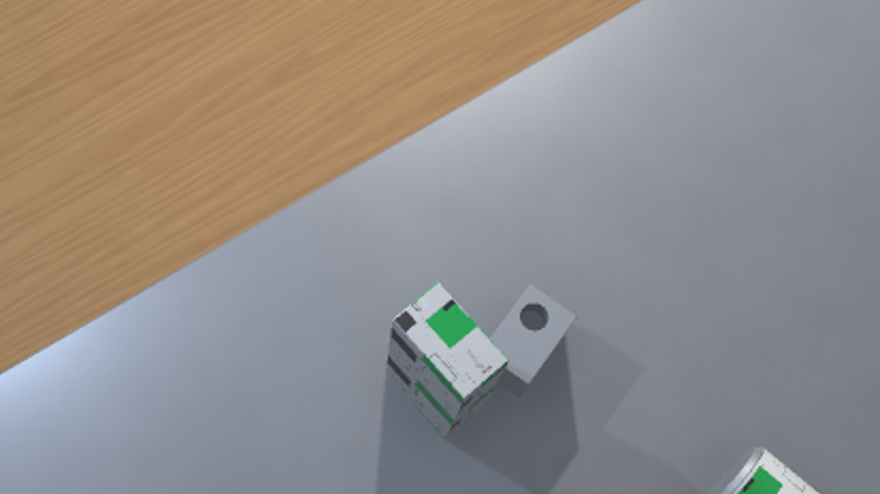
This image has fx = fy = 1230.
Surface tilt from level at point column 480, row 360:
0°
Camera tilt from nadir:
18°
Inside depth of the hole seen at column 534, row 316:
2.2 cm
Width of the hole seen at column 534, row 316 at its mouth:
2.1 cm
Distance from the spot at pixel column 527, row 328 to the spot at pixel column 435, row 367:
14.1 cm
